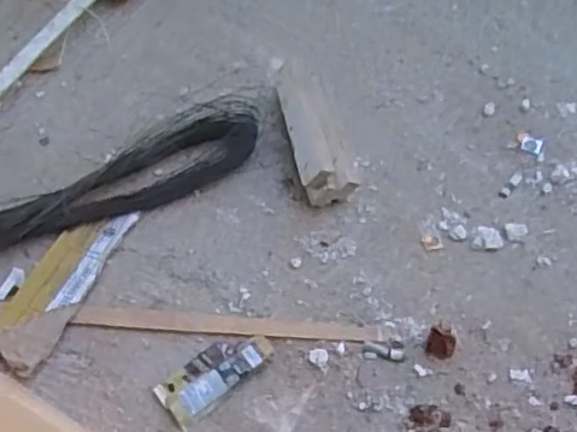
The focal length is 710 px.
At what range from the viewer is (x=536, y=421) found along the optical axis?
2.205 ft

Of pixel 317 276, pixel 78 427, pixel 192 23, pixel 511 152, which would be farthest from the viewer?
pixel 192 23

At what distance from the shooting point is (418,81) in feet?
2.900

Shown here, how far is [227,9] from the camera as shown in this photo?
3.152 ft

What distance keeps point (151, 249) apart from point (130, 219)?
0.047 metres

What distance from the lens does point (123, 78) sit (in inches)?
35.47

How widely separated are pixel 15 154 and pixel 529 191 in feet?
1.973

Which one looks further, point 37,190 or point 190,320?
point 37,190

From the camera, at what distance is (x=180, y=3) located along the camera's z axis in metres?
0.966

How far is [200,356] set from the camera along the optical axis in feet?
2.322

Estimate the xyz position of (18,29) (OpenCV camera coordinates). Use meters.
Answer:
(-0.359, -0.249, 0.946)

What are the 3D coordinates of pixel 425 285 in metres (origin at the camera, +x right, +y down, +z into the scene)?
(0.144, 0.073, 0.745)

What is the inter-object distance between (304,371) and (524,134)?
38.8 cm

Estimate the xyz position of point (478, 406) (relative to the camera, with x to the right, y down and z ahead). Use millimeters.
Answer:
(183, 183, 682)

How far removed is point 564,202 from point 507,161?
79mm

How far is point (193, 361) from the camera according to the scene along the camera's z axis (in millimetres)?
706

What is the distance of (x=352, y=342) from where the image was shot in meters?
0.715

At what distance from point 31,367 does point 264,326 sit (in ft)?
0.764

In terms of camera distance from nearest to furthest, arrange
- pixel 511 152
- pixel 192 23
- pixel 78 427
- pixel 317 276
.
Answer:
pixel 78 427 < pixel 317 276 < pixel 511 152 < pixel 192 23

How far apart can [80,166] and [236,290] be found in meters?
0.252

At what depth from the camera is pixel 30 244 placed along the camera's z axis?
0.774 m

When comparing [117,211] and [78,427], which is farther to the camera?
[117,211]

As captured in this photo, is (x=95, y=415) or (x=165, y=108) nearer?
(x=95, y=415)
